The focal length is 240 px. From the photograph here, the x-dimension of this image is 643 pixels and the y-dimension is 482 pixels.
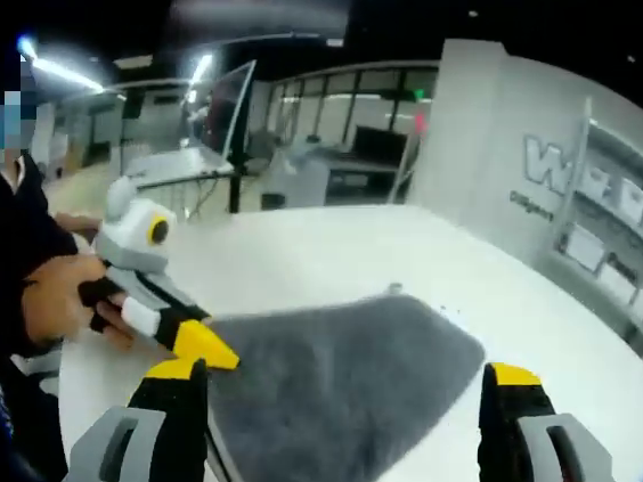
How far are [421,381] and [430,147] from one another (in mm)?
2584

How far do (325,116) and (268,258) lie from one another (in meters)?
4.724

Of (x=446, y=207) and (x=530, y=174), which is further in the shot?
(x=446, y=207)

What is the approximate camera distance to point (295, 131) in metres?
5.196

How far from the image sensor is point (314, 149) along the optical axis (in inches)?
89.30

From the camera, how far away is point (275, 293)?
34.8 cm

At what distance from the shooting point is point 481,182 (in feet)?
6.679

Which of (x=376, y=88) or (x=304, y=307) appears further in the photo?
(x=376, y=88)

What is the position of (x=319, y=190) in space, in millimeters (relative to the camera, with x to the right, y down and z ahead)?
(-18, -468, 2223)

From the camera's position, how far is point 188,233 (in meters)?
0.463

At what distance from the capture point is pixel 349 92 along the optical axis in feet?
12.577

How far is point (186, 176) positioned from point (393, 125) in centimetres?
356.8

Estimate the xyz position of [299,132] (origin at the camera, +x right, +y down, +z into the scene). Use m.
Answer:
(-0.529, -2.470, 5.104)

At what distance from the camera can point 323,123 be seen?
4.486m

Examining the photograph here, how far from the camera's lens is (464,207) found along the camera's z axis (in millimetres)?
2144

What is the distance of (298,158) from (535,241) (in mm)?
2529

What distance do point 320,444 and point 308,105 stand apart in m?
5.587

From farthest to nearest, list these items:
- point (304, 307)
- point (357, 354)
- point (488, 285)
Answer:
1. point (488, 285)
2. point (304, 307)
3. point (357, 354)

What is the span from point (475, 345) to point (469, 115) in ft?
8.097

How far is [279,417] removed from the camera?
15.9cm

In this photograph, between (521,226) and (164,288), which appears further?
(521,226)

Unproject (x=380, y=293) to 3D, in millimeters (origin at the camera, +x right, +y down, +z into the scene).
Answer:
(97, 87, 385)

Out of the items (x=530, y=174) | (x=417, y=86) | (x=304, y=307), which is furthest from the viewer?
(x=417, y=86)
